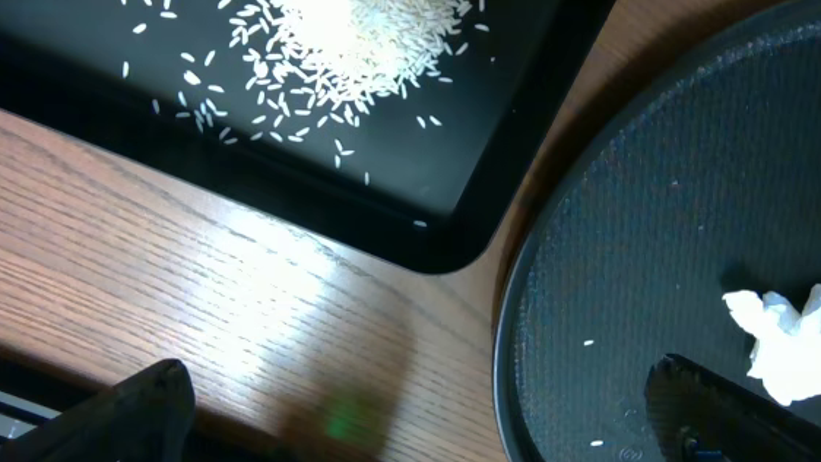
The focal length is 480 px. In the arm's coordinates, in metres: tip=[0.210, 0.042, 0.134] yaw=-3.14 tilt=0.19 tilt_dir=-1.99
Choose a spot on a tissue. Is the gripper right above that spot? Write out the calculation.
Tissue: at (808, 351)
Where the gripper would land: (395, 201)
Gap right in the image ≈ 0.217 m
Gap up in the image ≈ -0.077 m
Image right, in the arm's axes = (cos(yaw), sin(yaw)) = (cos(-3.14), sin(-3.14)) = (-1.000, -0.002)
Image up, in the arm's axes = (-sin(yaw), cos(yaw)) = (0.002, -1.000)
Move = gap right × image right + gap up × image up = 0.217 × (-1.000, -0.002) + (-0.077) × (0.002, -1.000) = (-0.217, 0.077) m
Goal = tip + move = (0.210, 0.042) + (-0.217, 0.077) = (-0.007, 0.119) m
Distance to move = √((-0.217)² + 0.077²) = 0.230 m
Lined up (within 0.02 m)? 0.230 ≥ 0.02, so no
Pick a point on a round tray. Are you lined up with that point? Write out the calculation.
Round tray: at (718, 198)
Where the gripper would land: (395, 201)
Gap right in the image ≈ 0.166 m
Gap up in the image ≈ 0.002 m
Image right, in the arm's axes = (cos(yaw), sin(yaw)) = (cos(-3.14), sin(-3.14)) = (-1.000, -0.002)
Image up, in the arm's axes = (-sin(yaw), cos(yaw)) = (0.002, -1.000)
Move = gap right × image right + gap up × image up = 0.166 × (-1.000, -0.002) + 0.002 × (0.002, -1.000) = (-0.166, -0.002) m
Goal = tip + move = (0.210, 0.042) + (-0.166, -0.002) = (0.044, 0.040) m
Distance to move = √((-0.166)² + (-0.002)²) = 0.166 m
Lined up (within 0.02 m)? 0.166 ≥ 0.02, so no
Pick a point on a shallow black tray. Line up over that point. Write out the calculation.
Shallow black tray: at (43, 37)
Where the gripper would land: (395, 201)
Gap right in the image ≈ -0.151 m
Gap up in the image ≈ 0.075 m
Image right, in the arm's axes = (cos(yaw), sin(yaw)) = (cos(-3.14), sin(-3.14)) = (-1.000, -0.002)
Image up, in the arm's axes = (-sin(yaw), cos(yaw)) = (0.002, -1.000)
Move = gap right × image right + gap up × image up = -0.151 × (-1.000, -0.002) + 0.075 × (0.002, -1.000) = (0.151, -0.075) m
Goal = tip + move = (0.210, 0.042) + (0.151, -0.075) = (0.361, -0.033) m
Distance to move = √(0.151² + (-0.075)²) = 0.169 m
Already lined up (within 0.02 m)? 0.169 ≥ 0.02, so no
